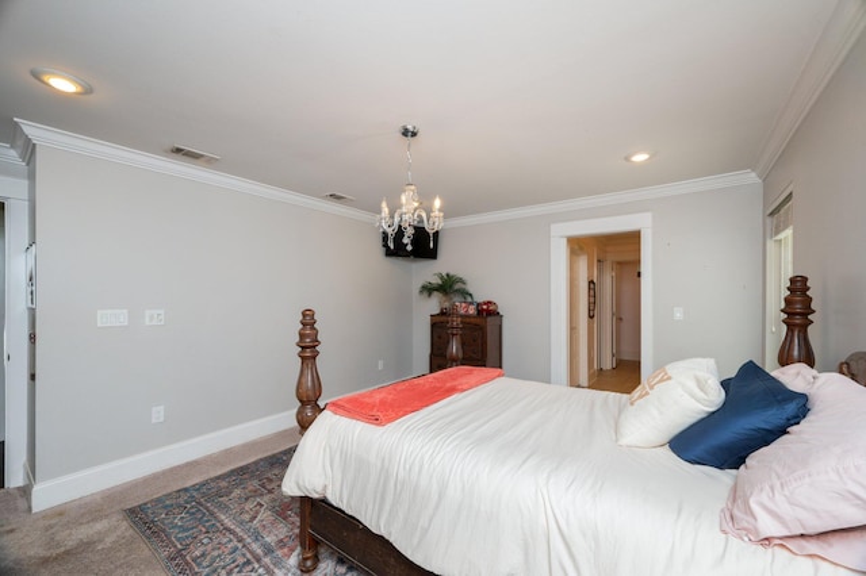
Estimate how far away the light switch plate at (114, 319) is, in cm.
264.8
